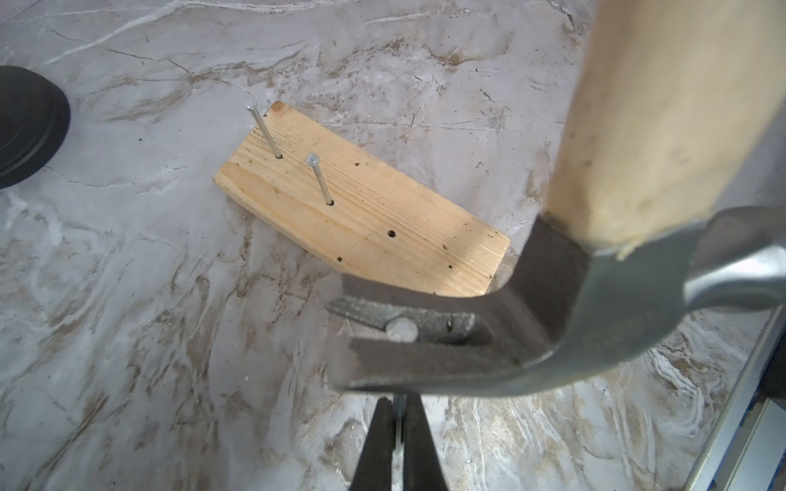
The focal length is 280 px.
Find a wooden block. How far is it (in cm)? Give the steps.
Location: (361, 217)
Opposite edges: (333, 267), (392, 167)
Apparent span = sqrt((392 - 333)^2 + (267 - 167)^2) = 116 px
True span: about 7.8 cm
Distance from the camera = focal length * true span / apparent span = 280 * 7.8 / 116 = 18.8 cm
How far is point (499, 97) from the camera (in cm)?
25.9
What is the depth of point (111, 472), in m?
0.183
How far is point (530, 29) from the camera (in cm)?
28.0
